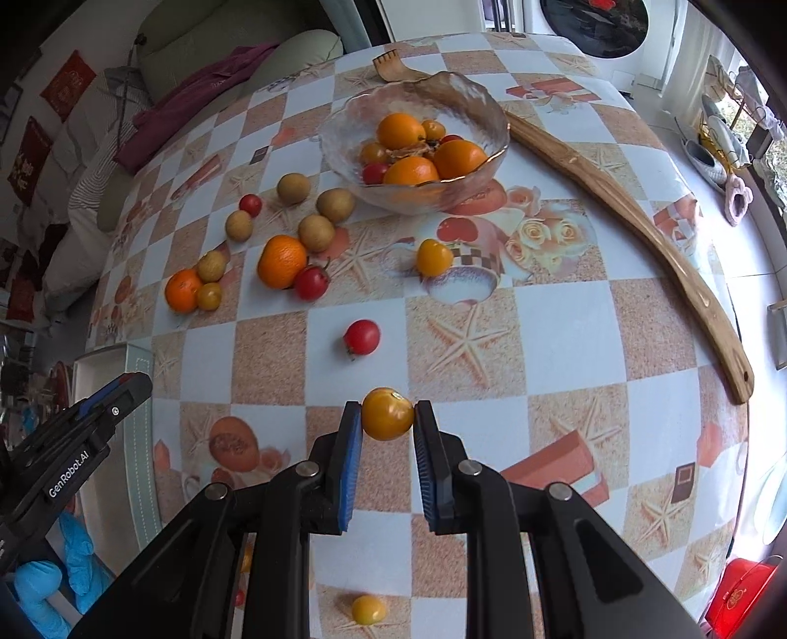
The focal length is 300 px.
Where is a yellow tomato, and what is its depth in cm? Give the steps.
Location: (386, 413)
Endpoints: (387, 388), (387, 440)
Size in pixels = 440 − 388 = 52 px
Actual size ≈ 2.1 cm
Distance from the camera = focal length × actual size / size in pixels = 300 × 2.1 / 52 = 12.1 cm
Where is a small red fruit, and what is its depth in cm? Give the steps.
Location: (362, 338)
Endpoints: (343, 338), (379, 336)
Size in pixels = √((379 − 343)² + (338 − 336)²) = 36 px
Actual size ≈ 2.0 cm
Distance from the camera = focal length × actual size / size in pixels = 300 × 2.0 / 36 = 16.7 cm
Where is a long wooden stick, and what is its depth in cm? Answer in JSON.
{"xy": [629, 209], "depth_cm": 14.2}
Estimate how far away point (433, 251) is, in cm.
16.5
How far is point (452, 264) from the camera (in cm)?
17.9
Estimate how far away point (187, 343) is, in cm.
22.6
